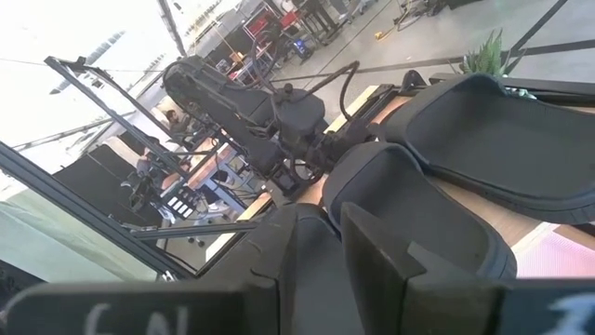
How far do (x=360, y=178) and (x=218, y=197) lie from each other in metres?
2.14

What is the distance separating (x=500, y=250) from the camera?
17.9cm

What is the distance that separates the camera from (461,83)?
0.27 meters

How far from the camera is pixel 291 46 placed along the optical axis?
4448mm

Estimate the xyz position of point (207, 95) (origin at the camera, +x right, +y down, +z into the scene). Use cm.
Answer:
(-18.5, -14.0, 59.9)

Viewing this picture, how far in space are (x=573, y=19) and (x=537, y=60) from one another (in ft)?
1.14

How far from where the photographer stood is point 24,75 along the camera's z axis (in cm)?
293.0

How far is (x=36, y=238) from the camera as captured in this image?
318.7cm

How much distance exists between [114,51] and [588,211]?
13.499ft

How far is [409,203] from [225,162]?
2149 millimetres

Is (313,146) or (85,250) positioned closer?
(313,146)

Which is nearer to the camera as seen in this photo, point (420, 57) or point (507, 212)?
point (507, 212)

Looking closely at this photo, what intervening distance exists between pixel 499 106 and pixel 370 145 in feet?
0.37

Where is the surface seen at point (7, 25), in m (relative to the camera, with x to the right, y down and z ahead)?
(-2.797, -1.331, 2.828)

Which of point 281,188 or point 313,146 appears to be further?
point 281,188

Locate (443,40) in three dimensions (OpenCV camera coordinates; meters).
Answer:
(1.333, -1.147, 2.724)

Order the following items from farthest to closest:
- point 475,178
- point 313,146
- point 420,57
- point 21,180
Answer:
point 420,57, point 21,180, point 313,146, point 475,178

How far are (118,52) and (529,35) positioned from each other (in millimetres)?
3875

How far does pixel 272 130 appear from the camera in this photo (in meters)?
0.51

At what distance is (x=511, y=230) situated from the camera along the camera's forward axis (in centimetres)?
19.2

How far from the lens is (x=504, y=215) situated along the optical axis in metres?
0.20

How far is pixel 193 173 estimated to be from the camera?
2257 mm

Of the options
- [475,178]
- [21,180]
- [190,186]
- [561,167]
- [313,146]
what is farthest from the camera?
[190,186]
